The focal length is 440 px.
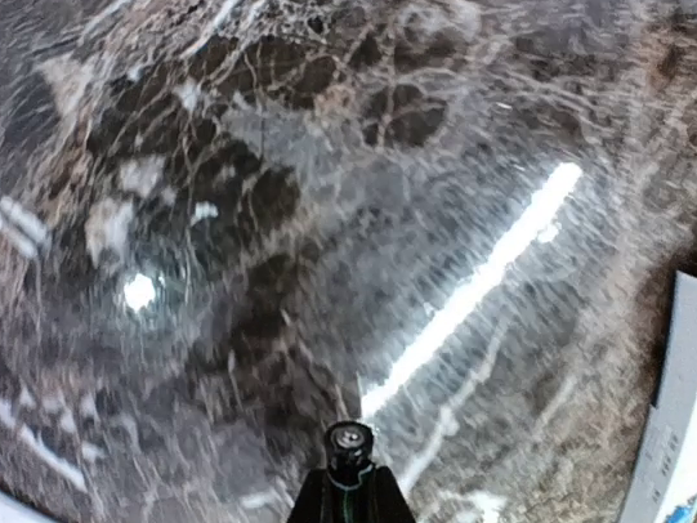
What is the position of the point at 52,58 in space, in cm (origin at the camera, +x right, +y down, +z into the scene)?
(-6.6, -4.5, 7.6)

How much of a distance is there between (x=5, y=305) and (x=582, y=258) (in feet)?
0.496

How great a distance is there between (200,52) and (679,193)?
13.8cm

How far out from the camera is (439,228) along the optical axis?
9.9 cm

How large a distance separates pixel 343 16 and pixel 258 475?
0.381 ft

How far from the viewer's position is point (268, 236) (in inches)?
3.71

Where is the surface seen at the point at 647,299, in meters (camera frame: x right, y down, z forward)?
(0.093, 0.012, 0.116)

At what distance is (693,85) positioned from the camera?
0.101 meters

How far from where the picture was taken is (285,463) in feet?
0.360

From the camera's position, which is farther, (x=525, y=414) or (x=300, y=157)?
(x=525, y=414)

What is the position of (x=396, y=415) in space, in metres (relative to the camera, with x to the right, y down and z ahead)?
(0.013, 0.040, 0.111)

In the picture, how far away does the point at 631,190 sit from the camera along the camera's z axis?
10.5 centimetres

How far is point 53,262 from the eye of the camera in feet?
0.288

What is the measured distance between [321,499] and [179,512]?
0.061 m

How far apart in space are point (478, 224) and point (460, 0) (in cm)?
5.3

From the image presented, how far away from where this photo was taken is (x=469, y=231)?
0.331 feet

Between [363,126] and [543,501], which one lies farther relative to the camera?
[543,501]

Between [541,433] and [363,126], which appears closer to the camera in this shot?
[363,126]

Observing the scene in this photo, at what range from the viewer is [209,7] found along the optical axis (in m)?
0.080

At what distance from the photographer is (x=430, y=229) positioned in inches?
3.91
